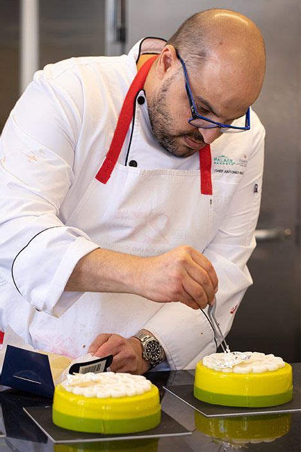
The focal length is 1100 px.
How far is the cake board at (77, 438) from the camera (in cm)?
158.7
